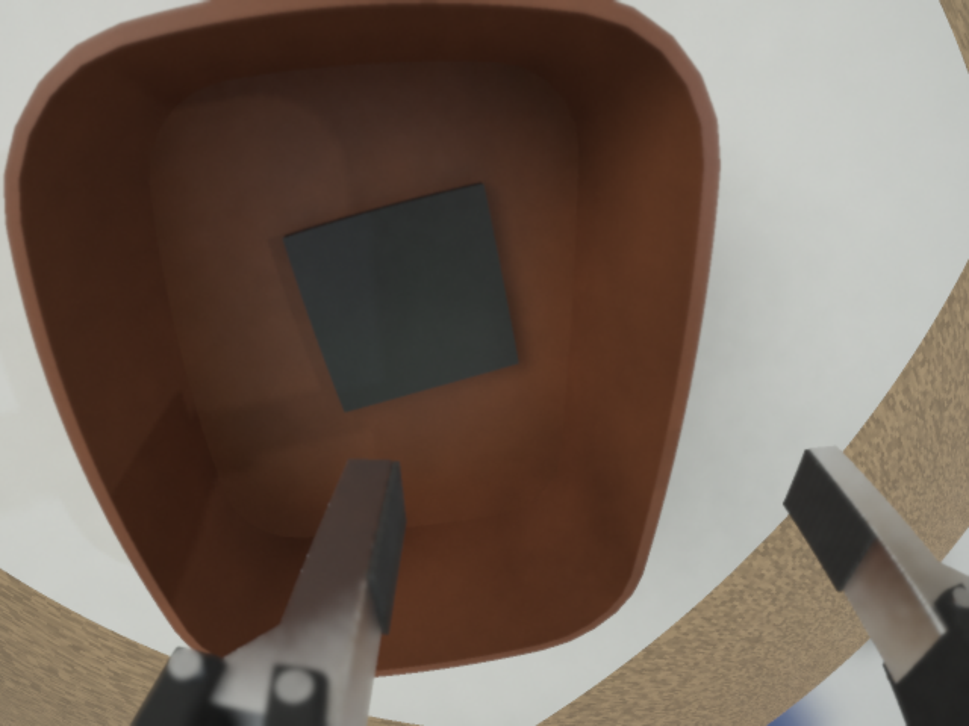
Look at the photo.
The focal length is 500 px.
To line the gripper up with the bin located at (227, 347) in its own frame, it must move 8mm up.
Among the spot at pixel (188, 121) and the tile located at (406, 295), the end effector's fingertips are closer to the tile located at (406, 295).
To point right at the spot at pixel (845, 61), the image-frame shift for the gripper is up.
